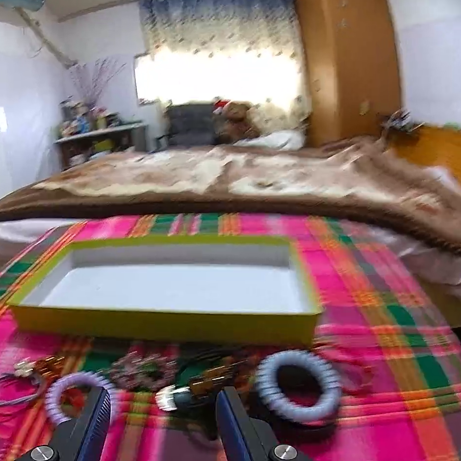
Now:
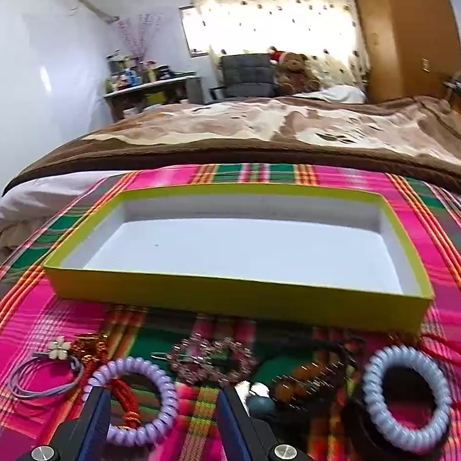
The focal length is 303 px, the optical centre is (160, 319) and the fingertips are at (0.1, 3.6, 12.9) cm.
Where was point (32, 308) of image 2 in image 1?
out of view
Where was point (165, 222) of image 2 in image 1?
[107, 268]
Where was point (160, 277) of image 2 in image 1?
[104, 312]
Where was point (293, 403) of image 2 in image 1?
[203, 394]
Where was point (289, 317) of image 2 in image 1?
[204, 337]
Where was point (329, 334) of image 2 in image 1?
[236, 347]
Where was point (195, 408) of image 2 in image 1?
[131, 406]
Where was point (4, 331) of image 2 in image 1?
out of view
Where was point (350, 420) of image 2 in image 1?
[250, 404]
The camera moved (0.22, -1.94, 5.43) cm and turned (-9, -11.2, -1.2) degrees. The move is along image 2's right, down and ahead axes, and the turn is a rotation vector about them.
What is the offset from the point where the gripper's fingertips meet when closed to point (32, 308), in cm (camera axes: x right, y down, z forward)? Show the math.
Same point in image 1: out of view, so can't triangulate
Depth by eye ≈ 25.1 cm
Right of the camera ≈ -11.4 cm
Down from the camera ≈ -1.0 cm
Offset = (right, down, depth) − fingertips = (-11.4, -1.0, 25.1) − (0.1, 3.6, 12.9) = (-11.5, -4.6, 12.2) cm
Between the fingers? no
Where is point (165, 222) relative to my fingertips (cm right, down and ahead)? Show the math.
Same point in image 1: (107, 268)
Lens distortion: small
Without the rotation = (107, 268) rotated by (9, 11.2, 1.2) degrees = (168, 218)
Disparity in y = 218 − 222 = -4 px, too small to triangulate
Depth by eye ≈ 30.4 cm
Right of the camera ≈ 0.5 cm
Down from the camera ≈ -10.2 cm
Offset = (right, down, depth) − fingertips = (0.5, -10.2, 30.4) − (0.1, 3.6, 12.9) = (0.4, -13.8, 17.5) cm
Between the fingers? no
